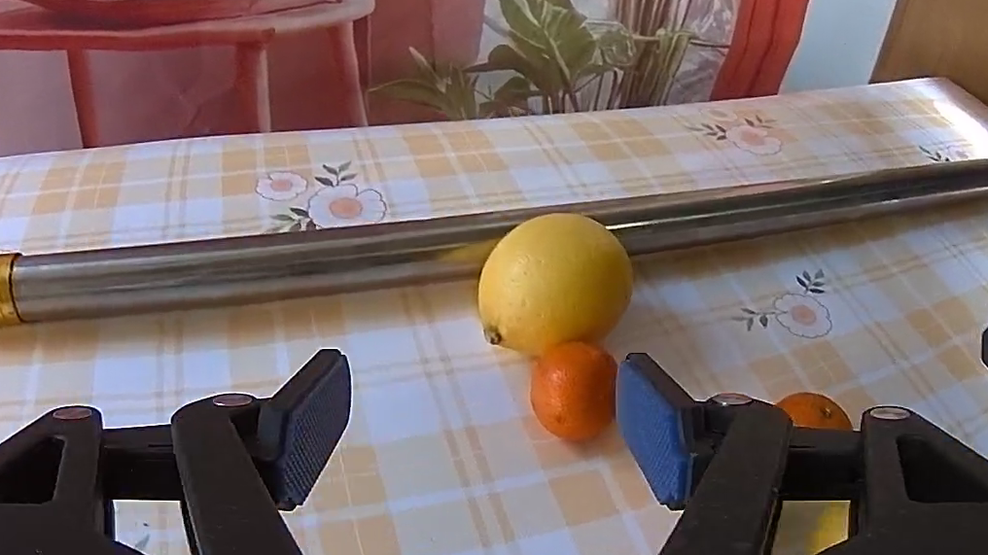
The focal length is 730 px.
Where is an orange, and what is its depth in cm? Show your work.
Location: (571, 376)
Endpoints: (570, 440), (575, 342)
Apparent span = sqrt((575 - 570)^2 + (440 - 342)^2) = 98 px
Physical span ≈ 3.5 cm
Depth = focal length * physical span / apparent span = 730 * 3.5 / 98 = 26.1 cm
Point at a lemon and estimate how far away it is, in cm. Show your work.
Location: (554, 280)
Endpoints: (478, 299), (629, 265)
Apparent span = sqrt((629 - 478)^2 + (299 - 265)^2) = 155 px
Physical span ≈ 5.9 cm
Depth = focal length * physical span / apparent span = 730 * 5.9 / 155 = 27.8 cm
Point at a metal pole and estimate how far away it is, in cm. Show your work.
Location: (398, 254)
Endpoints: (424, 220), (430, 282)
Apparent span = sqrt((430 - 424)^2 + (282 - 220)^2) = 62 px
Physical span ≈ 2.7 cm
Depth = focal length * physical span / apparent span = 730 * 2.7 / 62 = 31.8 cm
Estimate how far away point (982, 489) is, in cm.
6.8
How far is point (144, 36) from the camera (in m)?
0.635
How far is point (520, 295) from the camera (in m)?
0.262
